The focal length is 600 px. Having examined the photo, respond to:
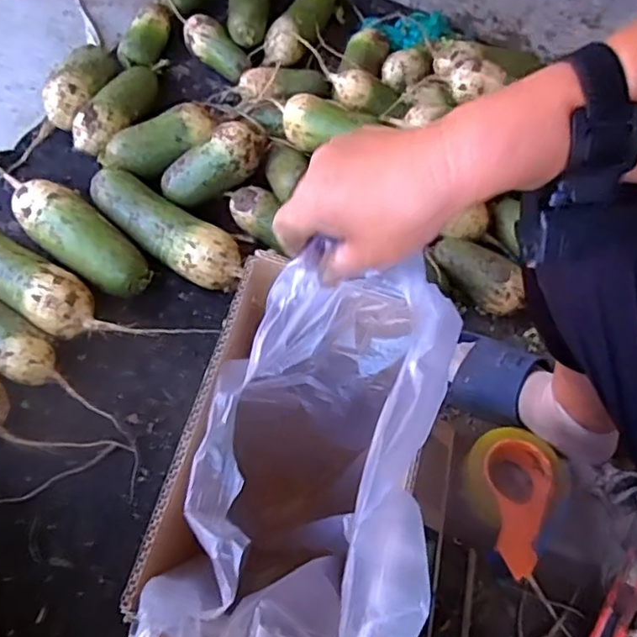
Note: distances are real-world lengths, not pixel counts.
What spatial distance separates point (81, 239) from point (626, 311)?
2.061 ft

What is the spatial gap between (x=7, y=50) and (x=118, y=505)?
0.779 meters

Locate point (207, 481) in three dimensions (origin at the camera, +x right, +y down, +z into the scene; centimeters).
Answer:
(-6.9, 10.1, 36.1)

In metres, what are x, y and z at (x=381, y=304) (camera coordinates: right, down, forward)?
(0.046, -0.009, 0.441)

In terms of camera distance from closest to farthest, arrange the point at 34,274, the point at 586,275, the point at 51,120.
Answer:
the point at 586,275
the point at 34,274
the point at 51,120

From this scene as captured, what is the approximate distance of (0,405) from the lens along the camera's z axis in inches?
26.94

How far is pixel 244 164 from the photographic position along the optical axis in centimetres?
83.5

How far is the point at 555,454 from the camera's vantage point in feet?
2.329

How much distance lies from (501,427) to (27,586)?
0.580m

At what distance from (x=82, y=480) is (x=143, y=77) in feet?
1.955

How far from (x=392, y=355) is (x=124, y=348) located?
0.467m

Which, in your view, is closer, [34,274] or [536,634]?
[536,634]

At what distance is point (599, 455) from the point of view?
2.356ft

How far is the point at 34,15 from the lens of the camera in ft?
3.416

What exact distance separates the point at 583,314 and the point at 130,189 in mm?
598

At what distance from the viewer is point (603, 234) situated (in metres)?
0.348

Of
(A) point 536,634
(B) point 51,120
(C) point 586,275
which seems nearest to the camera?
(C) point 586,275

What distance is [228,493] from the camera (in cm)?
36.1

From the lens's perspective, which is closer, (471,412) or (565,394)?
(565,394)

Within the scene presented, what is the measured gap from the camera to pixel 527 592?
0.680m

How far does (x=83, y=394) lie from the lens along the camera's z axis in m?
0.740

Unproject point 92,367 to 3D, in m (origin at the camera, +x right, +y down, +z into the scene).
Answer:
(-0.291, 0.065, 0.762)

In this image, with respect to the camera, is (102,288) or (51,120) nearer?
(102,288)
